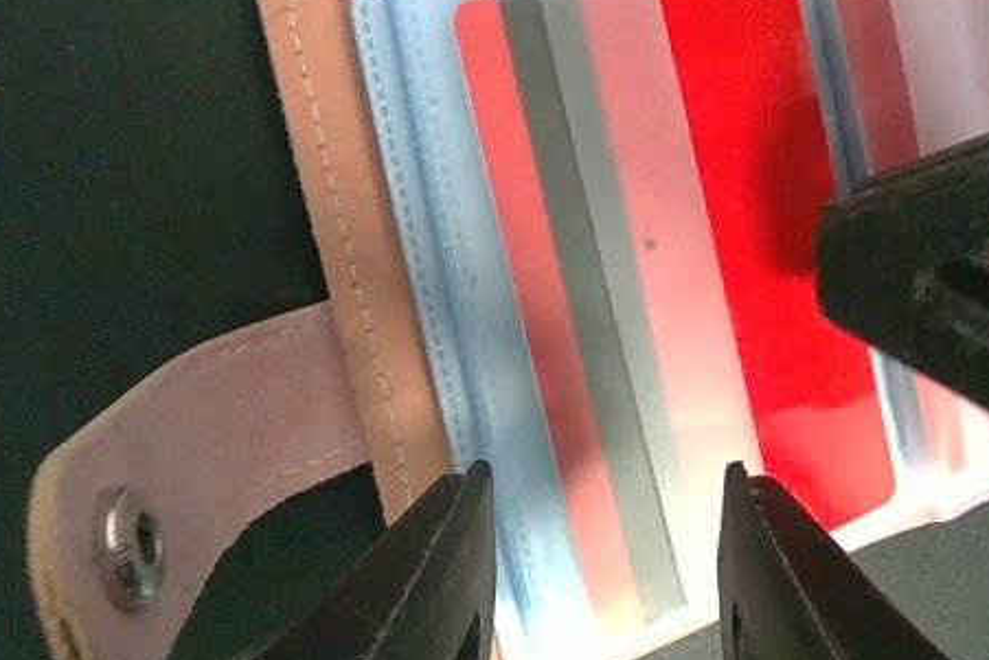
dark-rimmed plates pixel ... no dark-rimmed plates visible
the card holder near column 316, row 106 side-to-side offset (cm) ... left 4.0
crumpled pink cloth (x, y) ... no crumpled pink cloth in view
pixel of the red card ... column 744, row 128
